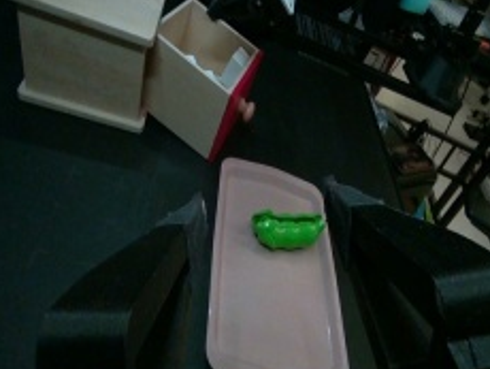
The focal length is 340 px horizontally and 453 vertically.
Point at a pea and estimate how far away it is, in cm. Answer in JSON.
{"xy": [288, 229], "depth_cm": 39.1}
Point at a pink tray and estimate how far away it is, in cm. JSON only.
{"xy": [275, 335], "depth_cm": 34.7}
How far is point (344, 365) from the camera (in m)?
0.343
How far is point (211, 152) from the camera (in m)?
0.445
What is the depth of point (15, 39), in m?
0.453
